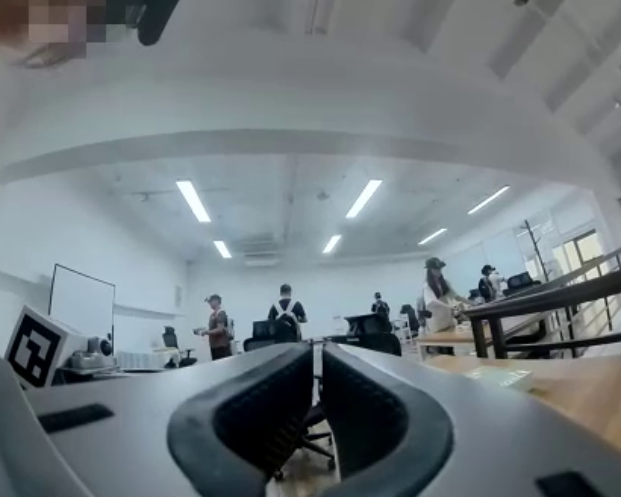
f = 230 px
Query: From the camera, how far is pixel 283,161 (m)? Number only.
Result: 3.54
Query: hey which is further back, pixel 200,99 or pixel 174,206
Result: pixel 174,206
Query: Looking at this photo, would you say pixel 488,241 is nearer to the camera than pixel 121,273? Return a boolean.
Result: false
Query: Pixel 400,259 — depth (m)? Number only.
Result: 6.85
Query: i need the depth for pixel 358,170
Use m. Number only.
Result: 4.08
